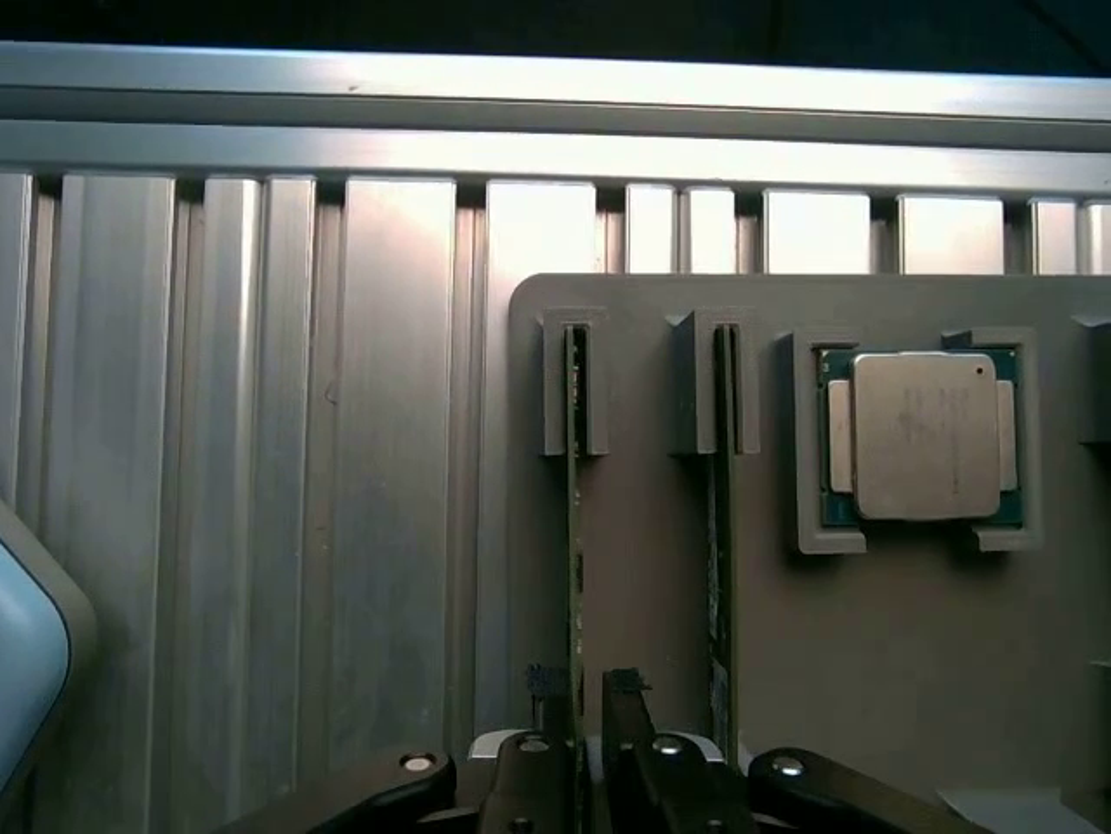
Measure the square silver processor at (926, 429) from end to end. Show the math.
True size ~ 4.2 cm
Edge pixels: (926, 353), (926, 520)
Size in the image = 520 - 353 = 167 px
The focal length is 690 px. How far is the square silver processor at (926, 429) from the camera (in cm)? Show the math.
Distance = focal length * true size / size in the image = 690 * 4.2 / 167 = 17.4 cm
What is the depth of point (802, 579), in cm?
18.4
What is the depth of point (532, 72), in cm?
19.7
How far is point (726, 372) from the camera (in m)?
0.161
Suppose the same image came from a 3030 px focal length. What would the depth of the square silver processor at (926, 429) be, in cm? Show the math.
Distance = focal length * true size / size in the image = 3030 * 4.2 / 167 = 76.2 cm
